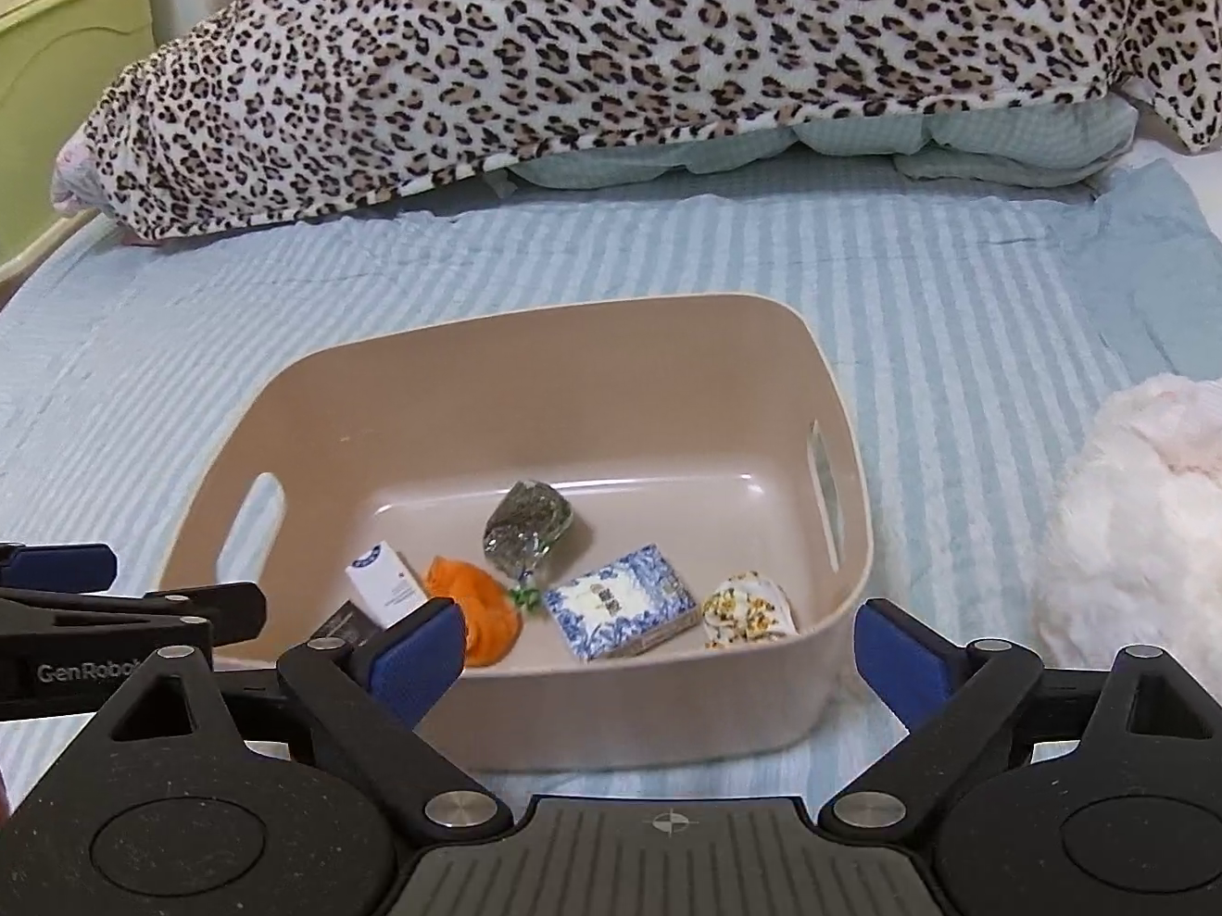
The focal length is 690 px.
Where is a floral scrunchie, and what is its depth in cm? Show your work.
Position in the image: (749, 609)
Opposite edges: (702, 618), (788, 600)
Size in pixels = √((788 − 702)² + (618 − 600)²) = 88 px
Actual size ≈ 4.2 cm
Distance = focal length × actual size ÷ size in pixels = 690 × 4.2 ÷ 88 = 32.9 cm
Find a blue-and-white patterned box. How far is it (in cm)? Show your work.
Position in the image: (623, 600)
Opposite edges: (563, 634), (683, 580)
Size in pixels = √((683 − 563)² + (634 − 580)²) = 132 px
Actual size ≈ 6.4 cm
Distance = focal length × actual size ÷ size in pixels = 690 × 6.4 ÷ 132 = 33.5 cm
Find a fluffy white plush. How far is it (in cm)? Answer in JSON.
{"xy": [1203, 549], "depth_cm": 21.8}
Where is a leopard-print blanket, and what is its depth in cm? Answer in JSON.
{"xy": [674, 3], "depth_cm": 52.3}
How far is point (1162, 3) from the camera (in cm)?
44.4
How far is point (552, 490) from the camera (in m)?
0.377
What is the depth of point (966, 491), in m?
0.372
